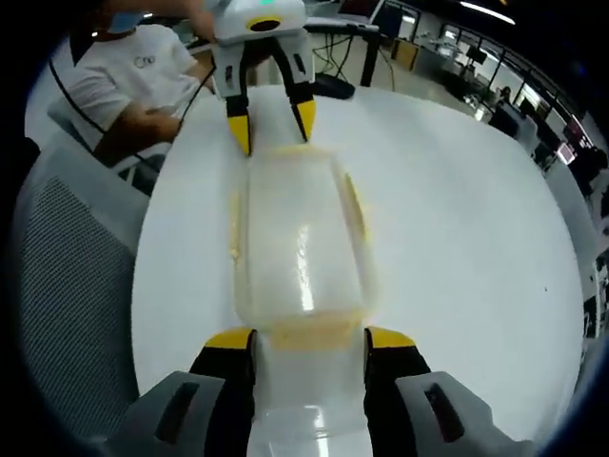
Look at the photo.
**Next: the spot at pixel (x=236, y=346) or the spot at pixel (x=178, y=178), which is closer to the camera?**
spot at pixel (x=236, y=346)

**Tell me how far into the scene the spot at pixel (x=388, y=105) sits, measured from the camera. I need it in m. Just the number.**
0.311

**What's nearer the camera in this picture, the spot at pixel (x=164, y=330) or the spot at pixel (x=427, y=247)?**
spot at pixel (x=164, y=330)

